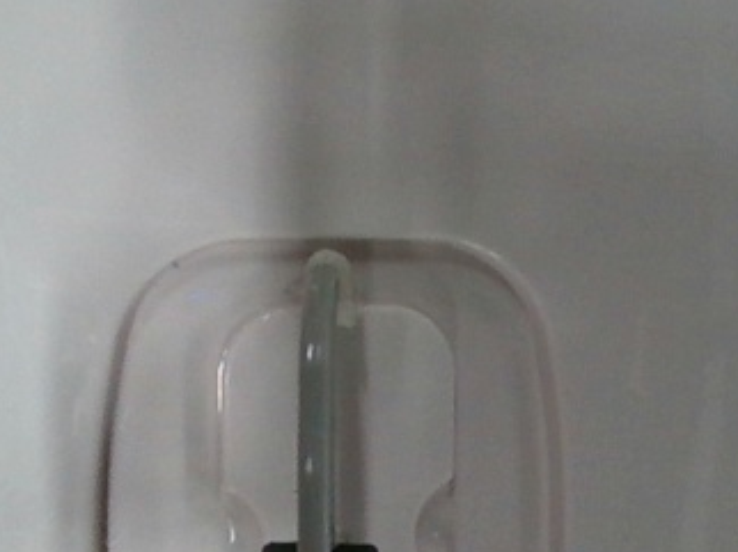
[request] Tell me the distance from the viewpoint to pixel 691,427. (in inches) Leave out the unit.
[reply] 7.8
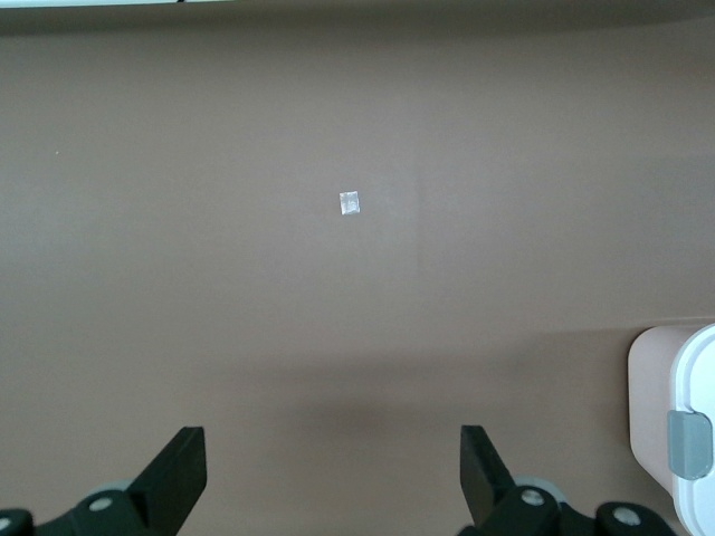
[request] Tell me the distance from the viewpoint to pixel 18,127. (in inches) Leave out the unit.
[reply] 23.1
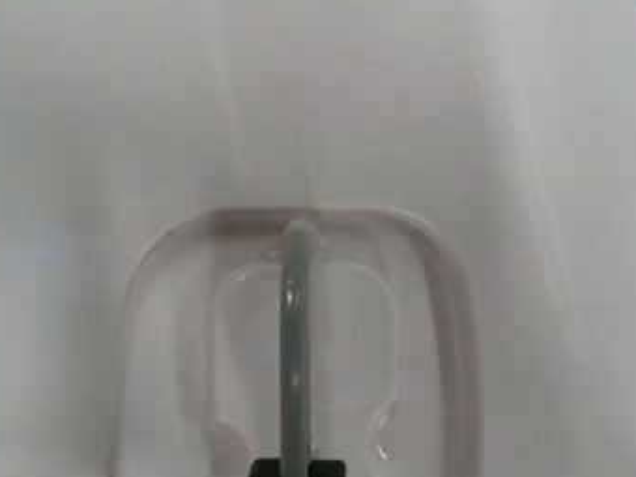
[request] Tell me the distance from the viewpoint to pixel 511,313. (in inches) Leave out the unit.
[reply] 7.7
